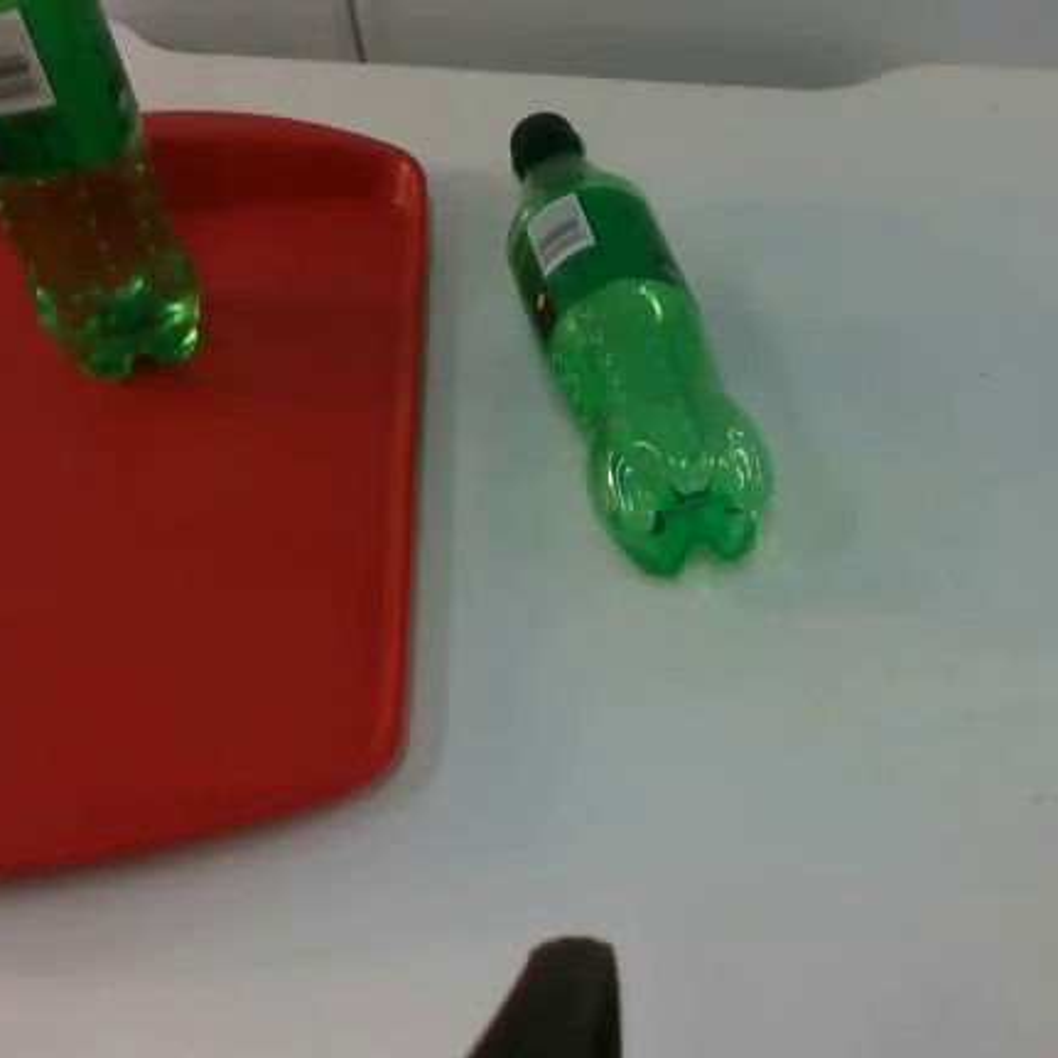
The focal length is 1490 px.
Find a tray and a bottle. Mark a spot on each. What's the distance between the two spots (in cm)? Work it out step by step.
Tray: pixel (158, 565), depth ≈ 52.8 cm
Bottle: pixel (676, 455), depth ≈ 48.7 cm
Offset across the image ≈ 18.5 cm
Depth offset = 52.8 − 48.7 = 4.1 cm
Straight-line distance = √(offset across the image² + depth offset²) = √(18.5² + 4.1²) = 18.9 cm
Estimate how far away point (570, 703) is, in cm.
48.4
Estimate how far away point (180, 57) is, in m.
0.760
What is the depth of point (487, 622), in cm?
50.7
